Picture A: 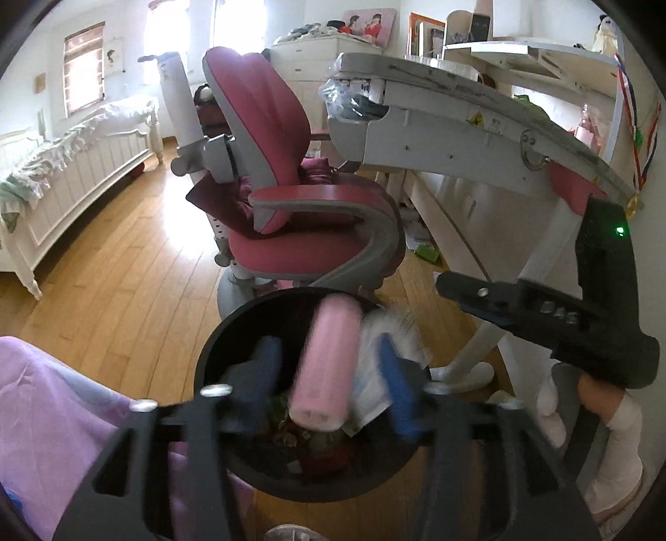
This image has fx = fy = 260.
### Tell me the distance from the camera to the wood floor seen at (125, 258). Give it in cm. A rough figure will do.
The depth is 104 cm.

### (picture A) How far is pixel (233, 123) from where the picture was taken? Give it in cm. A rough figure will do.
The camera is 34 cm from pixel (233, 123).

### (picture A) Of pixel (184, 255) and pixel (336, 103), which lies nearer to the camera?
Pixel (336, 103) is closer.

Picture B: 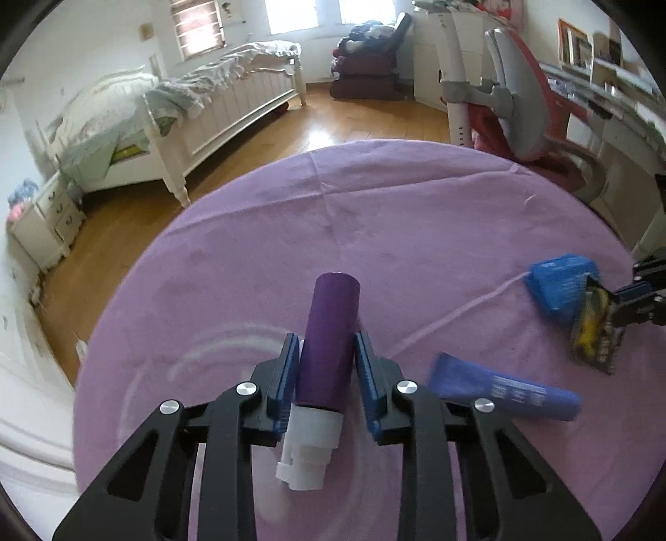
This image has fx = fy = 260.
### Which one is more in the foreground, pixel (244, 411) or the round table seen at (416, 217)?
Going with pixel (244, 411).

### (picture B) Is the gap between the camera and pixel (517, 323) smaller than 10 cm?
Nope.

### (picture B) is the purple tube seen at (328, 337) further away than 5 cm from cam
Yep.

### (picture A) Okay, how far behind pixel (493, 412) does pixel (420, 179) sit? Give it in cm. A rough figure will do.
Estimated 112 cm.

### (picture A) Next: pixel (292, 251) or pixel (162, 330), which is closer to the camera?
Should be pixel (292, 251).

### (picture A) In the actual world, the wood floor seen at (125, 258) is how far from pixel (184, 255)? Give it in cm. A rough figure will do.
Approximately 38 cm.

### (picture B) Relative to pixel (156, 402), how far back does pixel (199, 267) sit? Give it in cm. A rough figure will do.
Pixel (199, 267) is 6 cm farther back.

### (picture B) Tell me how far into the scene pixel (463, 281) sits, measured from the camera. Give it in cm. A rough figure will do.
15 cm from the camera.

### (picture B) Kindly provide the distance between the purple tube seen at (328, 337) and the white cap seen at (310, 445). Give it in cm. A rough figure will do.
That's roughly 5 cm.

